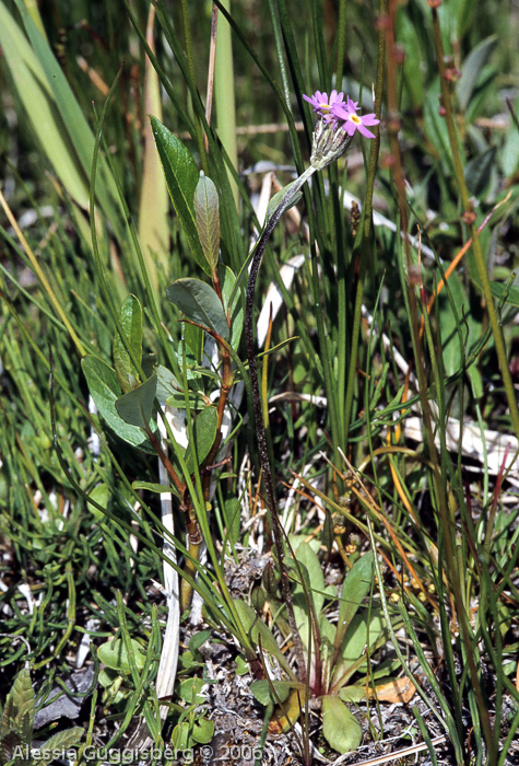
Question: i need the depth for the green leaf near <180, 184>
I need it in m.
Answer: Around 0.281 m.

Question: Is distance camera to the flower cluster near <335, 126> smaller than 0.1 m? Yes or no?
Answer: No.

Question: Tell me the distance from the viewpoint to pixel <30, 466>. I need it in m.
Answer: Around 0.352 m.

